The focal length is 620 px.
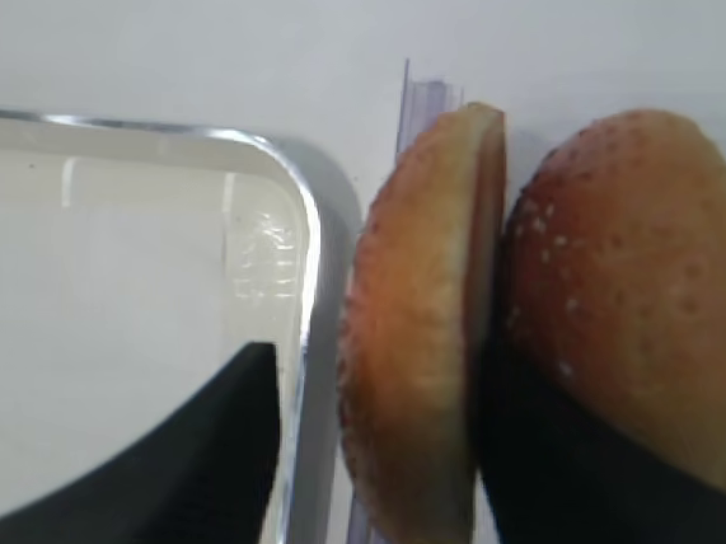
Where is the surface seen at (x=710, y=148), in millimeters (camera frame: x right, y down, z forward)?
(60, -21, 106)

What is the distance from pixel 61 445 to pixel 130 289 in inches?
2.26

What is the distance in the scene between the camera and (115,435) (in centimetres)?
20.9

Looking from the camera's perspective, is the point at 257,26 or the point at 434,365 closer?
the point at 434,365

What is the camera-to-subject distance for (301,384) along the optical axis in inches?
7.06

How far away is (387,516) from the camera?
0.364ft

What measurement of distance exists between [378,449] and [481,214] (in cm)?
4.3

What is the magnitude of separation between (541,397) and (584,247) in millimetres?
28

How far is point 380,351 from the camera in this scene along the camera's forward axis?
10.0 cm

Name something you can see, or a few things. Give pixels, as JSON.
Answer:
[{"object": "tray", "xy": [301, 235]}]

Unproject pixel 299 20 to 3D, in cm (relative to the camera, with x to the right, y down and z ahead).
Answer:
(-2.0, -7.9, 19.3)

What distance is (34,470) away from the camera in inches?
8.44

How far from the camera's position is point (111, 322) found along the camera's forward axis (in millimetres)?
208

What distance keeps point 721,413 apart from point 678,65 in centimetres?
12.4

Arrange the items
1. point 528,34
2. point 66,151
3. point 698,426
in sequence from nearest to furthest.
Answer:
point 698,426, point 528,34, point 66,151

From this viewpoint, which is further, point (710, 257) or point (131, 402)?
point (131, 402)

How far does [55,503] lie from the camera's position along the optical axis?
6.8cm

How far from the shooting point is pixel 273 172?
0.19 metres
